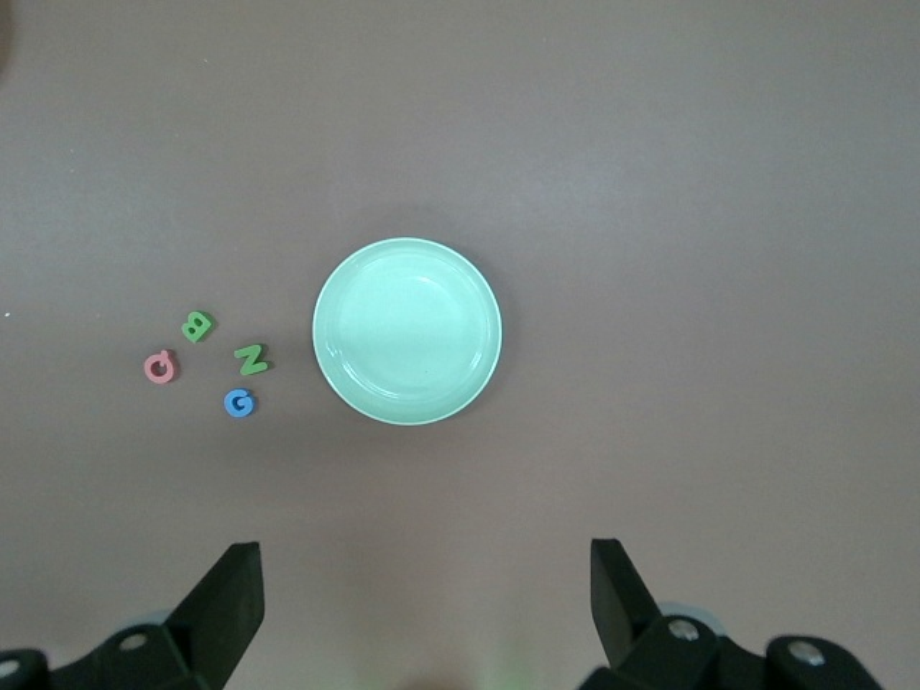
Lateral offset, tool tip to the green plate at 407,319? Left: 45 mm
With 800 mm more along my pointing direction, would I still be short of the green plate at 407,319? No
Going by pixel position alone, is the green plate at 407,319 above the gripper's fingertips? Yes
